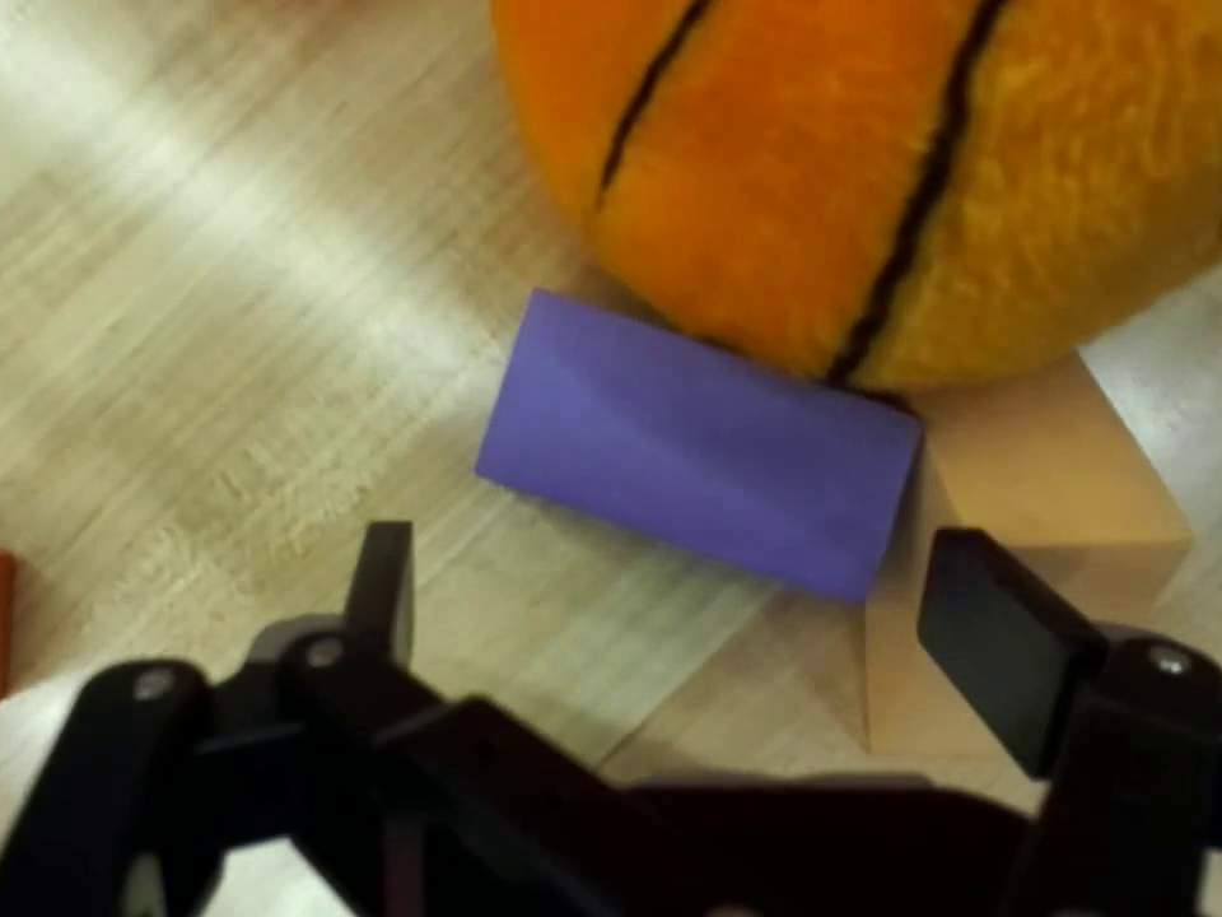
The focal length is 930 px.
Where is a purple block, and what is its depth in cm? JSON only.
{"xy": [703, 447], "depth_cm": 17.0}
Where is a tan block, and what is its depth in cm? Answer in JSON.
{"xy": [1046, 471], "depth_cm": 15.9}
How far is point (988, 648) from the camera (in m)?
0.140
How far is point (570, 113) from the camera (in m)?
0.143
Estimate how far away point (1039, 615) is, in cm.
12.7
